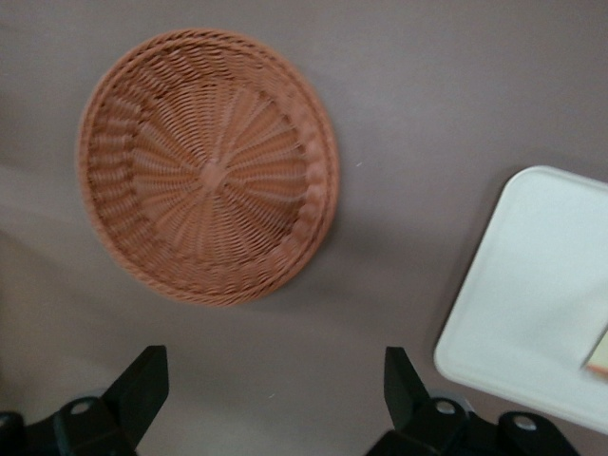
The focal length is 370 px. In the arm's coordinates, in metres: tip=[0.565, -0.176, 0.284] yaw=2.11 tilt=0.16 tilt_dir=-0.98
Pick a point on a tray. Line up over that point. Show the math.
Tray: at (541, 304)
Going straight down, the gripper lands at: (332, 235)
Error right in the picture ≈ 0.241 m
Error up in the picture ≈ -0.077 m
Picture right, in the arm's axes = (cos(yaw), sin(yaw)) = (cos(2.11), sin(2.11)) = (-0.513, 0.858)
Picture up, in the arm's axes = (-sin(yaw), cos(yaw)) = (-0.858, -0.513)
Move = error right × picture right + error up × picture up = 0.241 × (-0.513, 0.858) + (-0.077) × (-0.858, -0.513) = (-0.058, 0.246) m
Target = tip + move = (0.565, -0.176) + (-0.058, 0.246) = (0.507, 0.070) m
Length of the move = √((-0.058)² + 0.246²) = 0.253 m
Already lined up (within 0.02 m)? 0.253 ≥ 0.02, so no
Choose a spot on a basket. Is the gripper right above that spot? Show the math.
Basket: at (210, 166)
Going straight down, the gripper lands at: (332, 235)
Error right in the picture ≈ -0.142 m
Error up in the picture ≈ 0.082 m
Picture right, in the arm's axes = (cos(yaw), sin(yaw)) = (cos(2.11), sin(2.11)) = (-0.513, 0.858)
Picture up, in the arm's axes = (-sin(yaw), cos(yaw)) = (-0.858, -0.513)
Move = error right × picture right + error up × picture up = -0.142 × (-0.513, 0.858) + 0.082 × (-0.858, -0.513) = (0.002, -0.164) m
Target = tip + move = (0.565, -0.176) + (0.002, -0.164) = (0.567, -0.340) m
Length of the move = √(0.002² + (-0.164)²) = 0.164 m
Lined up (within 0.02 m)? 0.164 ≥ 0.02, so no
